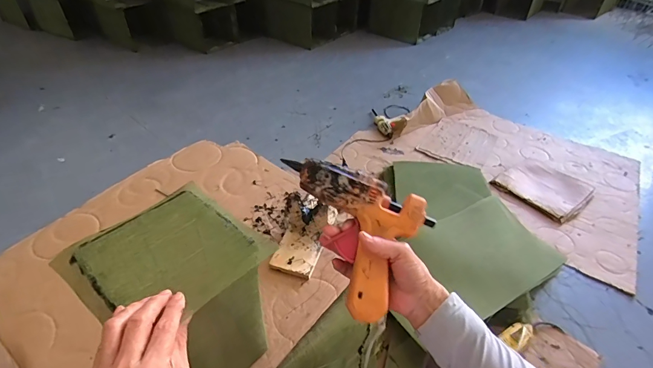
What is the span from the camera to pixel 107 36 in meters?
2.290

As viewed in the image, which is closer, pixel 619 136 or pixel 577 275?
pixel 577 275

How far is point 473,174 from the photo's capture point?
1.286 meters

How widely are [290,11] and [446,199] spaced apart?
171.5 cm

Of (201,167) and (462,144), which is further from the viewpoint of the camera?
(462,144)

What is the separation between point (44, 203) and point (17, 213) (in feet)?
0.257

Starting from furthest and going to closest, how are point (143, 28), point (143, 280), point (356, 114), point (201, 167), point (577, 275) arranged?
point (143, 28)
point (356, 114)
point (577, 275)
point (201, 167)
point (143, 280)

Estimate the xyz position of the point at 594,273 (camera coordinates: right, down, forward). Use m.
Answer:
(0.788, 0.264, 1.051)

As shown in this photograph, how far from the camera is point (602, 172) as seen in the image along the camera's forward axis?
143.1cm

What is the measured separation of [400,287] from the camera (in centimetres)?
41.3

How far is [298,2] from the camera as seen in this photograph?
223.5 centimetres

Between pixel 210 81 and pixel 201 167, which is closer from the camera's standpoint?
pixel 201 167

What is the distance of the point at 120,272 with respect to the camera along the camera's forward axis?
0.357 meters

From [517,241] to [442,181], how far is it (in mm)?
288

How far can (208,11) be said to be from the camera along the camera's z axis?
87.83 inches

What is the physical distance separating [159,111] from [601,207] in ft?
6.135

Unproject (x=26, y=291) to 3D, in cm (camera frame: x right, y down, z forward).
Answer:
(-51.4, 18.4, 61.1)

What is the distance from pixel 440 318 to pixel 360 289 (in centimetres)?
9.1

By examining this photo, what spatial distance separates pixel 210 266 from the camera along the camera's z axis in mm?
366

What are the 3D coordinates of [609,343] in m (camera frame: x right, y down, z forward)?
(0.713, 0.402, 0.901)

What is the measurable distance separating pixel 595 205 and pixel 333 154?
0.971 meters

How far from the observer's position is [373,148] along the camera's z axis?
1511mm

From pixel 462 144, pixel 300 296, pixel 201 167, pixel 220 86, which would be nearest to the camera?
pixel 300 296
